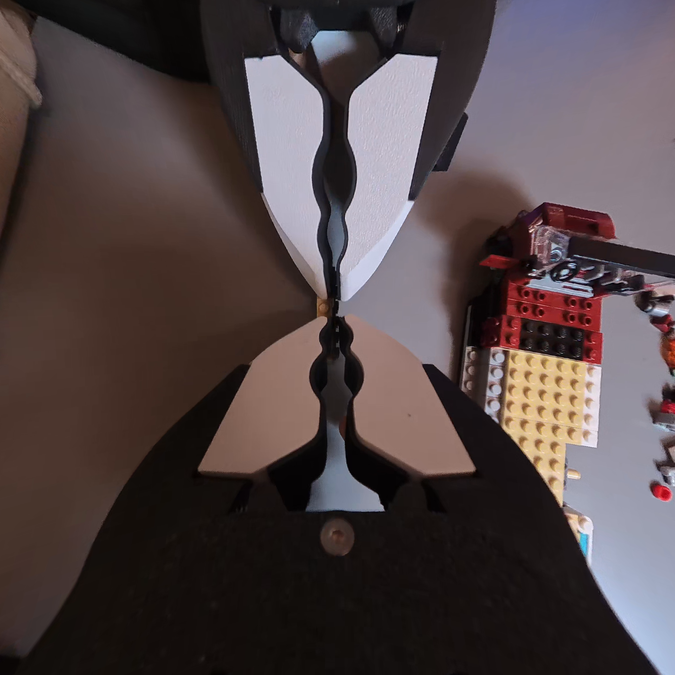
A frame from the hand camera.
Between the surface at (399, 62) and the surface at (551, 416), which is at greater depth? surface at (551, 416)
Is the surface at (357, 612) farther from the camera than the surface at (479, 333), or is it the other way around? surface at (479, 333)
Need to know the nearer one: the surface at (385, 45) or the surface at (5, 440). surface at (385, 45)
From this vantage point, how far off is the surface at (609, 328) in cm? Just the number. 16.8
